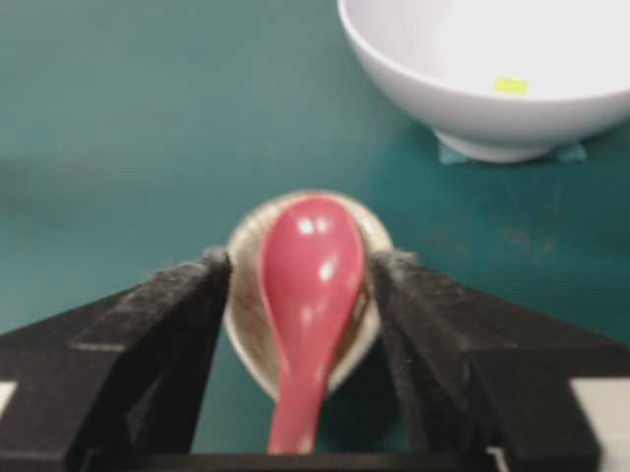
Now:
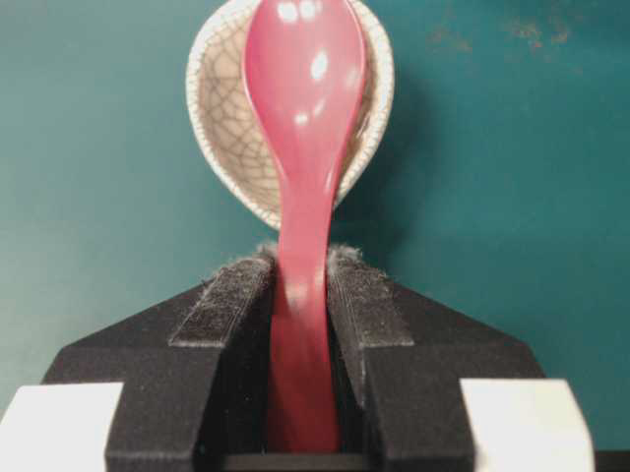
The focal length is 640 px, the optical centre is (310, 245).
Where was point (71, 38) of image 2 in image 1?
[132, 225]
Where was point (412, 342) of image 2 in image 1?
on the gripper
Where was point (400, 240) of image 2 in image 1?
[394, 422]
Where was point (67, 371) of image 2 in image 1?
on the gripper
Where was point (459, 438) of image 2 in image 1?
on the gripper
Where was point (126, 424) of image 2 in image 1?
on the gripper
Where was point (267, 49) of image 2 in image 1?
[288, 251]
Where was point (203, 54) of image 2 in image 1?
[236, 251]
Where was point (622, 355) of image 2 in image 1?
out of view
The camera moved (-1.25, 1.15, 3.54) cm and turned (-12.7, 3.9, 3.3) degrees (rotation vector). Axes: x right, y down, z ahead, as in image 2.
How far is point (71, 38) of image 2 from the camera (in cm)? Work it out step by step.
In image 1: (132, 225)
Lens distortion: small
With the camera's turn undone = (132, 225) rotated by (12.7, -3.9, -3.3) degrees = (72, 90)
Parallax in y = 90 - 38 = 52 px
Pixels from centre = 90 - 245 = -155 px
Depth = (focal length * move down - pixels from centre * move ahead) / parallax = (640 * 1.15 - (-155) * 3.54) / 52 = (736 - (-548.7)) / 52 = 1284.7 / 52 = 24.7 cm
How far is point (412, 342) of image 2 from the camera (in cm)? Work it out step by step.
In image 1: it moves with the camera, so can't triangulate
Estimated depth: about 9.1 cm
